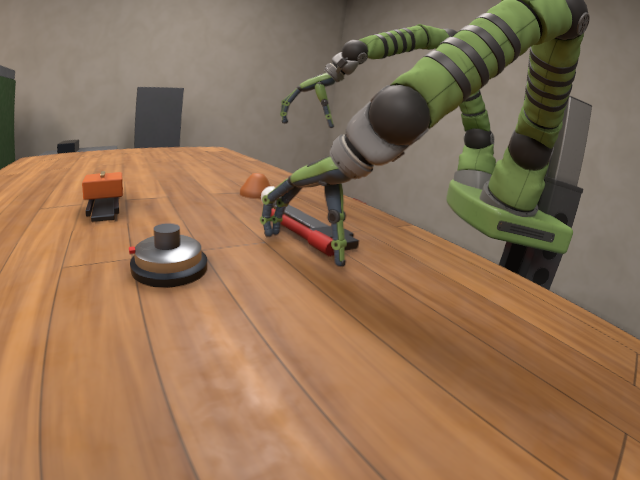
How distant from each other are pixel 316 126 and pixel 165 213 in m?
4.680

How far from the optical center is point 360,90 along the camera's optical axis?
4375 mm

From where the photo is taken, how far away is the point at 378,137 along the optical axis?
38.4 centimetres

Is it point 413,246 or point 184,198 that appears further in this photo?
point 184,198

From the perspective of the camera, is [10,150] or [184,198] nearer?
[184,198]

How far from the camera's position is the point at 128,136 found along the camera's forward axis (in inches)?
133.75

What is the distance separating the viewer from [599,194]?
204.2 centimetres

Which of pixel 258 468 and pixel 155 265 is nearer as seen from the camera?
pixel 258 468

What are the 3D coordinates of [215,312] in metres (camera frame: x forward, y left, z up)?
(0.332, 0.115, -0.079)

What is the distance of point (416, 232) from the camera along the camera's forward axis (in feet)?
2.307

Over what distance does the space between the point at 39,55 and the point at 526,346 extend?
4684 mm

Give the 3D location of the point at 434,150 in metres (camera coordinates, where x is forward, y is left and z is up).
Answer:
(3.513, -1.349, 1.055)

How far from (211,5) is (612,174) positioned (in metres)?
4.888

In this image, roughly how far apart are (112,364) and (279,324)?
17.6cm

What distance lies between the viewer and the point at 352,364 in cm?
28.6

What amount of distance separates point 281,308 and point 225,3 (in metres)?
4.583

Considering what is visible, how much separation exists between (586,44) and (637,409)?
328.9cm

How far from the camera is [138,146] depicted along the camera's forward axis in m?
3.119

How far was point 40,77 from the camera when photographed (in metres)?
2.411

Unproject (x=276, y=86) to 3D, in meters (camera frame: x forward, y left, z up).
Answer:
(4.286, 0.635, 2.242)

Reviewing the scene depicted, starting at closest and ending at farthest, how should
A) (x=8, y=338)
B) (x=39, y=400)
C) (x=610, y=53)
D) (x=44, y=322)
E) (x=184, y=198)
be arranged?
(x=39, y=400) → (x=8, y=338) → (x=44, y=322) → (x=184, y=198) → (x=610, y=53)

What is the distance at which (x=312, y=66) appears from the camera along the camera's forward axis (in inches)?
175.69

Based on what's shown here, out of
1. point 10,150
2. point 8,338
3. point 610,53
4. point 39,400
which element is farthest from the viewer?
point 10,150
